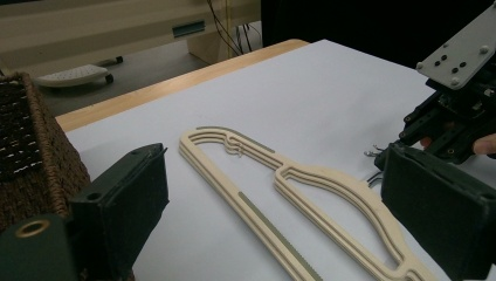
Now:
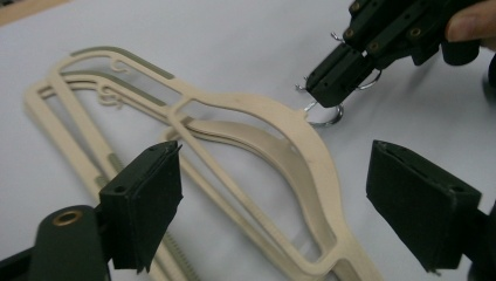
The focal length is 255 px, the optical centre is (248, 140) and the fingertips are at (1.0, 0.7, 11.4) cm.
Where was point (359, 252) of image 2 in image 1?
[421, 265]
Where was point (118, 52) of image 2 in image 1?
[231, 131]
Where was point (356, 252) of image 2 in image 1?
[419, 265]
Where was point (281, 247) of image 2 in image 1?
[368, 258]
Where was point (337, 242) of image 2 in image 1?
[405, 259]
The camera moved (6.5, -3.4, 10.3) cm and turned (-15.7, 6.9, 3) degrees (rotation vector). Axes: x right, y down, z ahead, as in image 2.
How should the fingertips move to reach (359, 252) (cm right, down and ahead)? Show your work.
Same point in image 1: (421, 265)
Lens distortion: small
Corrected for the turn = (421, 265) rotated by (15.7, -6.9, -3) degrees = (371, 175)
Disparity in y = 175 - 252 = -77 px
Pixels from centre = 175 - 140 = 35 px
Depth = (focal length * move down - pixels from centre * move ahead) / disparity = (255 * (-3.4) - 35 * 10.3) / (-77) = (-867 - 360.5) / (-77) = -1227.5 / (-77) = 15.9 cm
Right of the camera: about 7.1 cm
Down from the camera: about 7.1 cm
From the fingertips = (right, down, depth) - fingertips = (7.1, 7.1, 15.9) - (1.0, 0.7, 11.4) = (6.1, 6.4, 4.5) cm
Between the fingers? no
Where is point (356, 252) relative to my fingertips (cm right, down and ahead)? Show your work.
Same point in image 1: (419, 265)
Lens distortion: small
Corrected for the turn = (419, 265) rotated by (15.7, -6.9, -3) degrees = (370, 175)
Disparity in y = 175 - 252 = -77 px
Pixels from centre = 175 - 140 = 35 px
Depth = (focal length * move down - pixels from centre * move ahead) / disparity = (255 * (-3.4) - 35 * 10.3) / (-77) = (-867 - 360.5) / (-77) = -1227.5 / (-77) = 15.9 cm
Right of the camera = (x - centre x) * depth / focal length = (356 - 248) * 15.9 / 255 = 6.7 cm
Down from the camera = (y - centre y) * depth / focal length = (252 - 140) * 15.9 / 255 = 7.0 cm
From the fingertips = (right, down, depth) - fingertips = (6.7, 7.0, 15.9) - (1.0, 0.7, 11.4) = (5.7, 6.3, 4.5) cm
Between the fingers? no
